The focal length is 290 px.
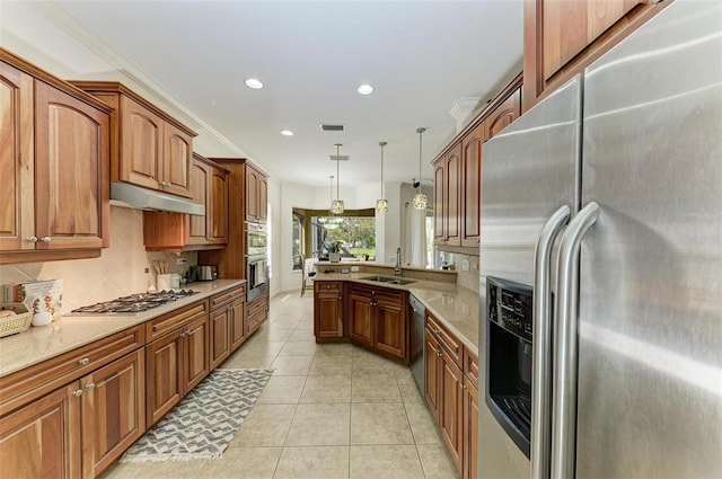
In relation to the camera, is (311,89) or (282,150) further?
(282,150)

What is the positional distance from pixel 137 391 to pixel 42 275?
3.31 ft

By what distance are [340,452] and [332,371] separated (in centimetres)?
123

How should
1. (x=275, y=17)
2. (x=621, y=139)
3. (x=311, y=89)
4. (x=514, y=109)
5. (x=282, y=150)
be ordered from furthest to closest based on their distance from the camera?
(x=282, y=150)
(x=311, y=89)
(x=275, y=17)
(x=514, y=109)
(x=621, y=139)

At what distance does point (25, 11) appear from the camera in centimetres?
187

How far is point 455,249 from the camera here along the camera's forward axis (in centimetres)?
256

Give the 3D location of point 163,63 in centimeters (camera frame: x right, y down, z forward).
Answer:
(-172, -153, 253)

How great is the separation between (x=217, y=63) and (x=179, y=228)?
1570mm

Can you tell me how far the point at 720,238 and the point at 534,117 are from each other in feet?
1.64

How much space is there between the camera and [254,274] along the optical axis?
4.14 meters

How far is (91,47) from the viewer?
226 centimetres

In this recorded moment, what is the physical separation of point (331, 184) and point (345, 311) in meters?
4.64

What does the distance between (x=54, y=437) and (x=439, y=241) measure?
2948 mm

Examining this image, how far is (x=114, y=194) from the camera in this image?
2.10 metres

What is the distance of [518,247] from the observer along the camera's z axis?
2.54ft

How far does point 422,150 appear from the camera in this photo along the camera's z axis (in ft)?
16.5

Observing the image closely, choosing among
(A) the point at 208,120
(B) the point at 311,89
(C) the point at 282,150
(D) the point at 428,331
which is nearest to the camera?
(D) the point at 428,331

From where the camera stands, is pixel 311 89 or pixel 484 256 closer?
pixel 484 256

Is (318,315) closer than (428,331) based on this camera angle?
No

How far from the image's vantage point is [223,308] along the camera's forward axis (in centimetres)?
329

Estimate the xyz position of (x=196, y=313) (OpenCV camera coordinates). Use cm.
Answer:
(-155, 70, 276)

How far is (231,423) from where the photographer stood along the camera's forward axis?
2.34m

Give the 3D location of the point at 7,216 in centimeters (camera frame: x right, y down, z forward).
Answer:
(-182, -12, 150)
